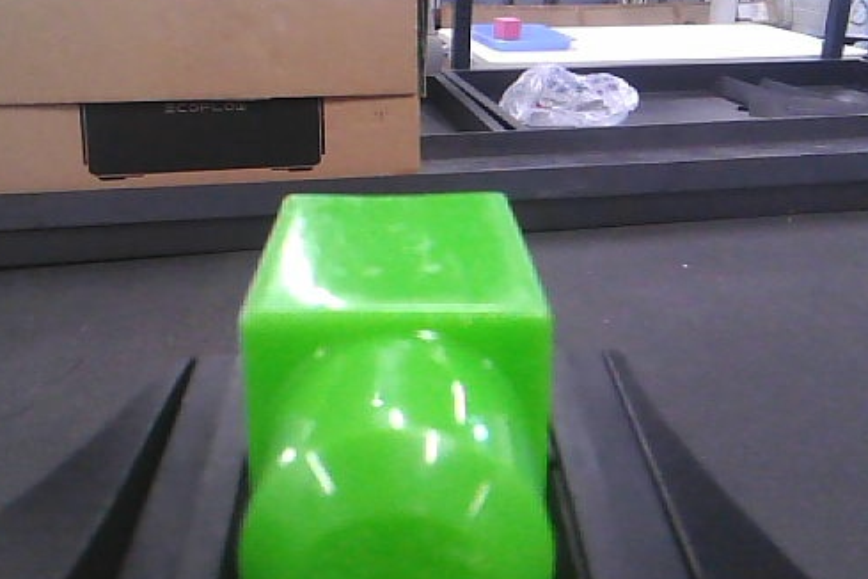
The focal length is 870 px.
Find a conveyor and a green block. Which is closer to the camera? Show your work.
Conveyor: pixel (829, 363), depth ≈ 70.8 cm
Green block: pixel (394, 281), depth ≈ 9.0 cm
Comparison: 9.0 < 70.8
Answer: green block
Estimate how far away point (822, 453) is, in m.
0.594
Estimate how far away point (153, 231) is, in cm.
88.8
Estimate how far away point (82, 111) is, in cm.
86.4
